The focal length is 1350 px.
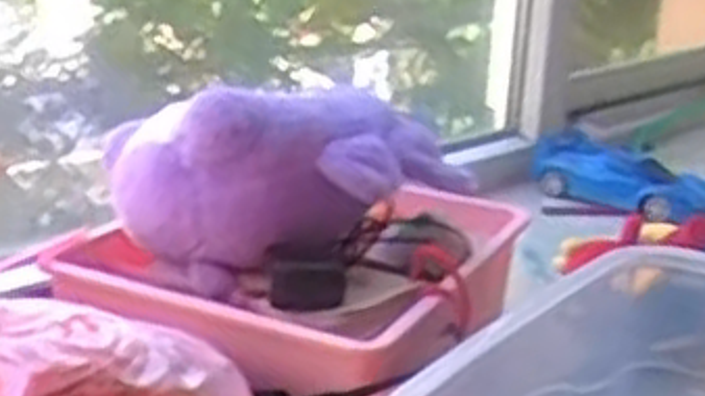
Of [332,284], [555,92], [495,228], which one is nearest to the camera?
[332,284]

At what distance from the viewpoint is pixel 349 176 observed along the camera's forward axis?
0.893 m

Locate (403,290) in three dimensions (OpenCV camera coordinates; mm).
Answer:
(34, 61, 887)

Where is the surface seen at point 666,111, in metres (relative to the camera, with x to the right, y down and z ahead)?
(0.417, -0.115, 1.773)

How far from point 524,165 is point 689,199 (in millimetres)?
185

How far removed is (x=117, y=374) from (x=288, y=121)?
0.762 ft

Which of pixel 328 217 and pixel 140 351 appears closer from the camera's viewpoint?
pixel 140 351

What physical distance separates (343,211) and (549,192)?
0.607 metres

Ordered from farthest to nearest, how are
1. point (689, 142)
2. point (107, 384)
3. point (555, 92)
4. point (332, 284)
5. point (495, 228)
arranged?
point (689, 142), point (555, 92), point (495, 228), point (332, 284), point (107, 384)

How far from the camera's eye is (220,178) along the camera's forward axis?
0.864 metres

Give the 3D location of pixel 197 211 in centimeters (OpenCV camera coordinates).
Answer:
(-9.9, 0.9, 87.8)

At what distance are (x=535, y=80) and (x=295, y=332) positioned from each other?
2.652 ft

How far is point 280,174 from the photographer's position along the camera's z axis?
87.3 cm

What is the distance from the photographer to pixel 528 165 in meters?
1.469

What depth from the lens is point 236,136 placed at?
0.857 meters

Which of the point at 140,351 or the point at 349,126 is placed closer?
the point at 140,351

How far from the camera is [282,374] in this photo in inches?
33.06

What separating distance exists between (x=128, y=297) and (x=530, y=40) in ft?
2.702

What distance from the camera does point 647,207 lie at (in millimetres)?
1368

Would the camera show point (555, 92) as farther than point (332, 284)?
Yes

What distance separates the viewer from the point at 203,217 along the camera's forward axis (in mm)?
879

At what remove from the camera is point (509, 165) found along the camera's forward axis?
1.465 meters

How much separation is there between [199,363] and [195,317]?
0.279ft
